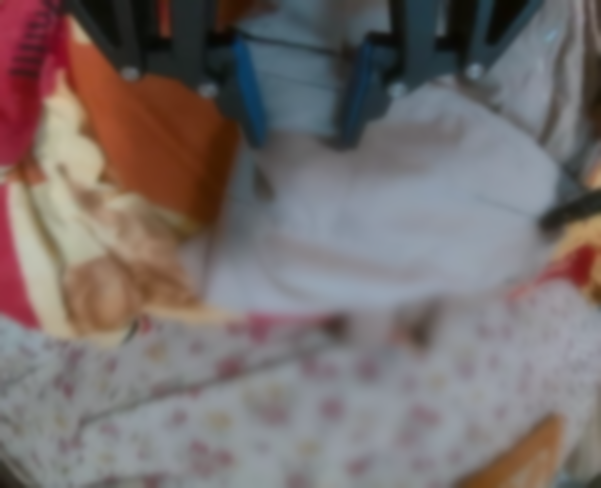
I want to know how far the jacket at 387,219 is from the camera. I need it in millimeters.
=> about 129 mm
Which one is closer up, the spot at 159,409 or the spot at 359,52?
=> the spot at 359,52
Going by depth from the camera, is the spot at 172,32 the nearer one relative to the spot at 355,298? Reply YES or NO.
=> YES
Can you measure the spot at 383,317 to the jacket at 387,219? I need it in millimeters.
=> about 138 mm
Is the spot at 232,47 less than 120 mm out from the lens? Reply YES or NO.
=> YES
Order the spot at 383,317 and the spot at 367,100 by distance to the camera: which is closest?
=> the spot at 367,100
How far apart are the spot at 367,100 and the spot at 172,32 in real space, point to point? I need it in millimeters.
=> about 63 mm
